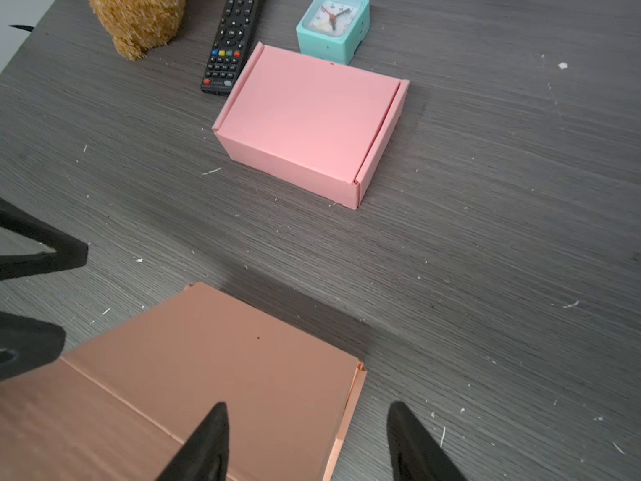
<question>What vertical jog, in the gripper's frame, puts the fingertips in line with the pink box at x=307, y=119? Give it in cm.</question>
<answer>7.5 cm up</answer>
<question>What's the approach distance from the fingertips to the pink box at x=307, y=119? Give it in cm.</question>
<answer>approximately 21.5 cm</answer>
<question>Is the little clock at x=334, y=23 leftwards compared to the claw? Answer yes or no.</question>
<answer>no</answer>
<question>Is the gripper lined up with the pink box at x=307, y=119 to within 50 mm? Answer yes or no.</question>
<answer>no</answer>
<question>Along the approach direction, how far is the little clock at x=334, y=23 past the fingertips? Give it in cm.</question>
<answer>approximately 30.1 cm</answer>
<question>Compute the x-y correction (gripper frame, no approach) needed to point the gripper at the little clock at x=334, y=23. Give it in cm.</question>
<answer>3.1 cm to the right; 15.6 cm up</answer>
